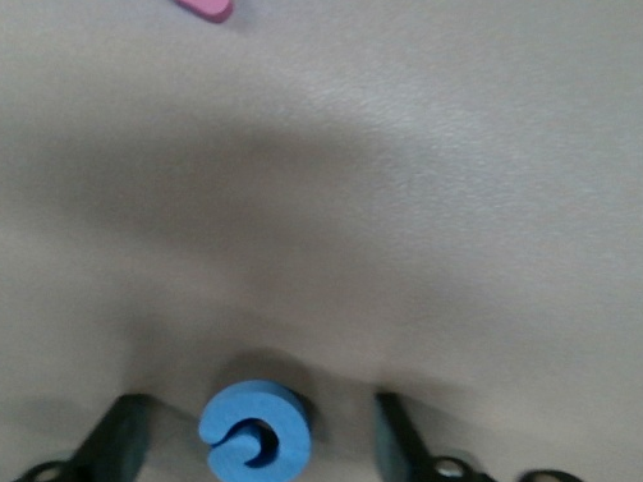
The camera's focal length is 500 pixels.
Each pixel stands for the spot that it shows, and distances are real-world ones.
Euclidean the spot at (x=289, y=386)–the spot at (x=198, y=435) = 3.2cm
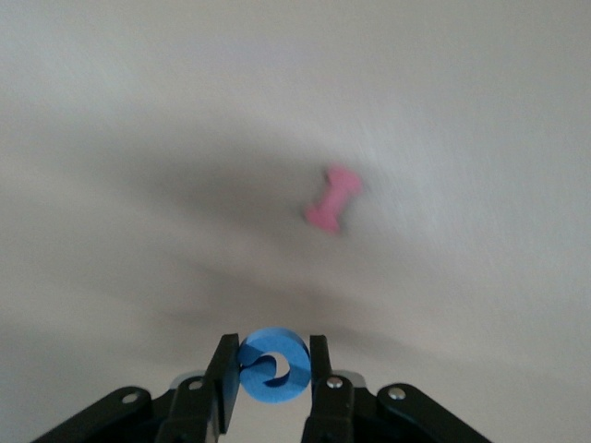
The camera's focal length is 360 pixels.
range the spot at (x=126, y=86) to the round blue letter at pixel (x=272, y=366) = 14.8cm
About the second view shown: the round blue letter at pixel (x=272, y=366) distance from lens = 15.0cm
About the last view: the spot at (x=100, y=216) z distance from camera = 18.2cm
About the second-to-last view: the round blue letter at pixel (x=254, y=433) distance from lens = 13.8cm
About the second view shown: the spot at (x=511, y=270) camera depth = 17.6cm
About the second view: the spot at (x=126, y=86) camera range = 17.2cm
